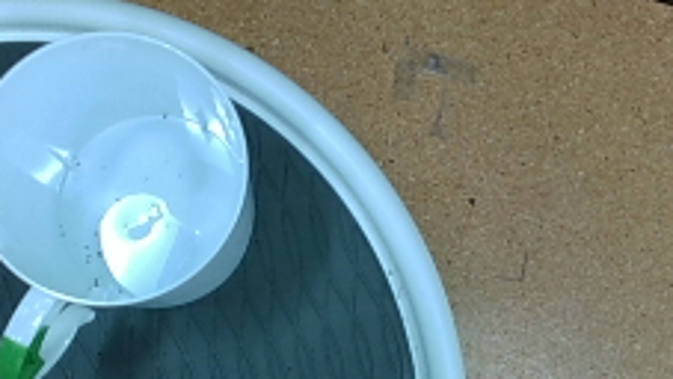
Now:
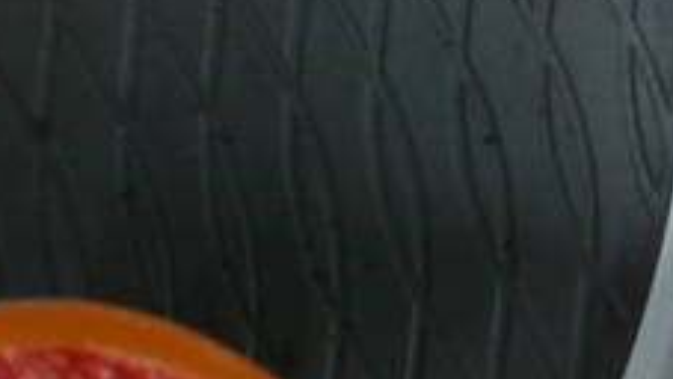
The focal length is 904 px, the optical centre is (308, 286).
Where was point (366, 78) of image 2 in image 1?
out of view
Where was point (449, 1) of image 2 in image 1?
out of view
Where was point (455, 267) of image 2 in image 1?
out of view
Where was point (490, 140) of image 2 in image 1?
out of view
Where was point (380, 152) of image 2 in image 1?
out of view
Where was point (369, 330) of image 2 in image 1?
out of view
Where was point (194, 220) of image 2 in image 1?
out of view
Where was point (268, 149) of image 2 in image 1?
out of view
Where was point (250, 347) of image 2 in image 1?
out of view
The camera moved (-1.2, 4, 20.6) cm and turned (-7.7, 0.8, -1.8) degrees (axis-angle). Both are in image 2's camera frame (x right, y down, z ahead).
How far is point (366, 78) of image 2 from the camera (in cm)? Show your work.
Same point in image 1: out of view, so can't triangulate
Depth ≈ 10.8 cm
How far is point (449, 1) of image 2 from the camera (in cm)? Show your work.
Same point in image 1: out of view, so can't triangulate
Depth ≈ 10.8 cm
